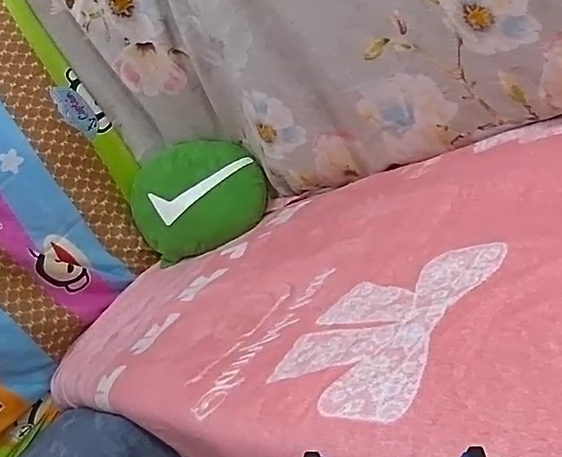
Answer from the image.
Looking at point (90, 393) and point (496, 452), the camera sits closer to point (496, 452).
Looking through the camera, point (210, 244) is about 132.2 cm away.
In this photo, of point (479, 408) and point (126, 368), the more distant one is point (126, 368).
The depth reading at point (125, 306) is 124.8 cm.
